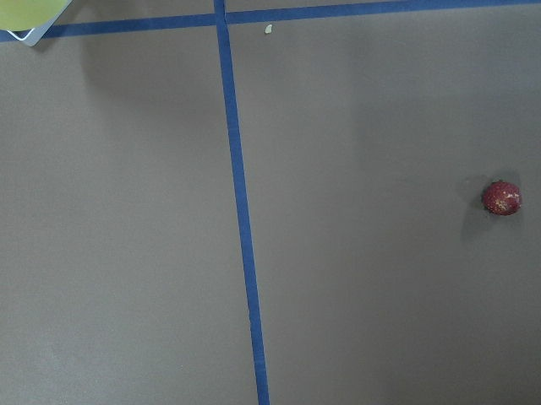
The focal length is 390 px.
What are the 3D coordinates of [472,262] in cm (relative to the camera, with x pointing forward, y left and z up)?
(36.2, -18.5, -5.4)

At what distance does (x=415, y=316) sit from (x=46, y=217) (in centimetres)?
33.4

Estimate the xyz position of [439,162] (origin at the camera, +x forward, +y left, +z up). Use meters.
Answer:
(0.353, -0.152, 0.038)

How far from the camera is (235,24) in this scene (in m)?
0.330

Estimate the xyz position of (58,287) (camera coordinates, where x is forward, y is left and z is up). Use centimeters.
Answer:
(33.0, 17.8, -7.0)

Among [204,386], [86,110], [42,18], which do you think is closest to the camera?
[42,18]

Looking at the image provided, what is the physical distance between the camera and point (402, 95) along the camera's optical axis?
1.137ft

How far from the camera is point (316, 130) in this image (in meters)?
0.342

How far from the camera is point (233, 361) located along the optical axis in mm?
347

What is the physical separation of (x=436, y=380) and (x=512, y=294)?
0.108 metres

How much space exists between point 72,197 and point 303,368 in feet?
0.818

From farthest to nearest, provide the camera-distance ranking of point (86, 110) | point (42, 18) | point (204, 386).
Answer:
1. point (204, 386)
2. point (86, 110)
3. point (42, 18)

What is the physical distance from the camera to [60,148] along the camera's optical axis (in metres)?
0.324

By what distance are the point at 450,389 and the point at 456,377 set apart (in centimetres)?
1.2

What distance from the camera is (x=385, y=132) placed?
0.347m

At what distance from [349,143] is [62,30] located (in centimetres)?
25.5

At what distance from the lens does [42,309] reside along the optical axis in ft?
1.083

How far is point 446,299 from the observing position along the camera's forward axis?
36.2cm

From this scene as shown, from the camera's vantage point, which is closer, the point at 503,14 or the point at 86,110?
the point at 86,110

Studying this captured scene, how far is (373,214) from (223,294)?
15.0 centimetres

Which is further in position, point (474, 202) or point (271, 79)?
point (474, 202)

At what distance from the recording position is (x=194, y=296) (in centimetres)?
34.1

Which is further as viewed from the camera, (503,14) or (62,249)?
(503,14)
